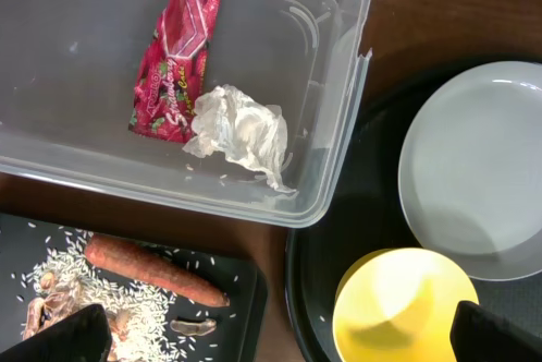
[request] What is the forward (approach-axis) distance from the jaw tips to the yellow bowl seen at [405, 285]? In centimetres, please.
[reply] ~18.2 centimetres.
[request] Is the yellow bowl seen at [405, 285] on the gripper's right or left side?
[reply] Right.
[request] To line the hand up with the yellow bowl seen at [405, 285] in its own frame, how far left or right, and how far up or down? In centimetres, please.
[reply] Right: 11.1 centimetres; down: 14.1 centimetres.
